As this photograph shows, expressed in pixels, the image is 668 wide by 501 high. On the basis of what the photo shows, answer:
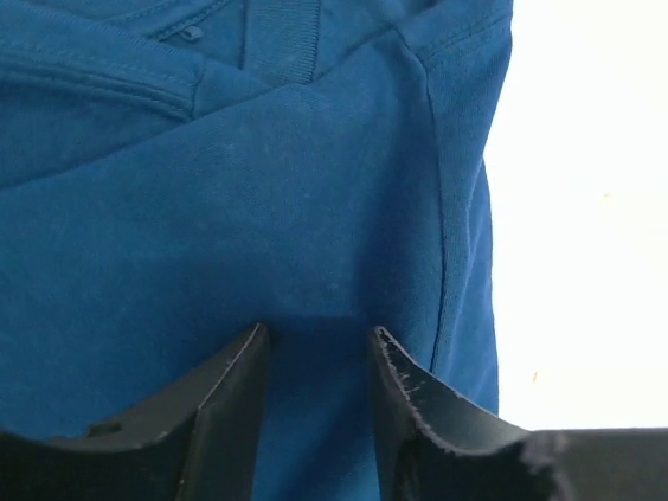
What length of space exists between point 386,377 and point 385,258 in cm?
5.9

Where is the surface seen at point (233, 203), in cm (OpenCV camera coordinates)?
(-2.9, -1.4, 13.5)

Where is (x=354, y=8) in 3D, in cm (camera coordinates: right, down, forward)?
(0.7, -7.6, 14.5)

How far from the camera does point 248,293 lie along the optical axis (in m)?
0.141

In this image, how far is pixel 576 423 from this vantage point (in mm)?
219

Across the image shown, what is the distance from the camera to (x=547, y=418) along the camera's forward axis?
21.1cm

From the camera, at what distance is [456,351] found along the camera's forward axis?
17.1 cm

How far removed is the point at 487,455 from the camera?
0.042m

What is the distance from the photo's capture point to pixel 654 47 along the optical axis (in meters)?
0.206

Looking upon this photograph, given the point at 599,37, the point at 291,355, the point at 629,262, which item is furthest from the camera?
the point at 629,262

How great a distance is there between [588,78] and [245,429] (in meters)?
0.192

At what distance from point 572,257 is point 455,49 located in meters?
0.110

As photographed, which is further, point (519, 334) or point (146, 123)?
point (519, 334)

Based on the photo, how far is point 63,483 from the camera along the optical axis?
43 mm

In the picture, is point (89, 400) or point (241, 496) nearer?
point (241, 496)

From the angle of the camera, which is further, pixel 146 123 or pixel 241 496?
pixel 146 123

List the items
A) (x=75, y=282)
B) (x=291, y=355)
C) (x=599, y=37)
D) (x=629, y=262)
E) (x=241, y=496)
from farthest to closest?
(x=629, y=262) → (x=599, y=37) → (x=291, y=355) → (x=75, y=282) → (x=241, y=496)

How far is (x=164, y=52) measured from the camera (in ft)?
0.425

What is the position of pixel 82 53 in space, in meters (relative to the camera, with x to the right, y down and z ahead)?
(-0.066, -0.052, 0.122)

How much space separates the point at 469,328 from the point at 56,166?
14.6 centimetres

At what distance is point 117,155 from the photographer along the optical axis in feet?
0.418

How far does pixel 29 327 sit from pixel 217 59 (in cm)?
9.2

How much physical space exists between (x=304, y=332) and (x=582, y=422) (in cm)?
16.0
